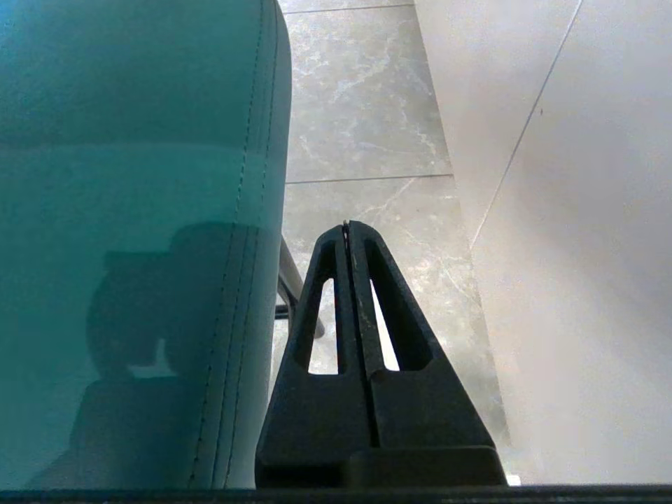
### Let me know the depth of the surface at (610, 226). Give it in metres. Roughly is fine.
I'd estimate 0.36 metres.

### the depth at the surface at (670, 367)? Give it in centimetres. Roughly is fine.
30 centimetres or so.

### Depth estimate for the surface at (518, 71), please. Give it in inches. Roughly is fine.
Maybe 21 inches.

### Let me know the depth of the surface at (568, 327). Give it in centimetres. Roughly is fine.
The depth is 43 centimetres.

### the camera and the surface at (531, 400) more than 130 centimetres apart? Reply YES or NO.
NO

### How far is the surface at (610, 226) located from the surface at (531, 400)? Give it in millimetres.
Straight line: 244 millimetres.

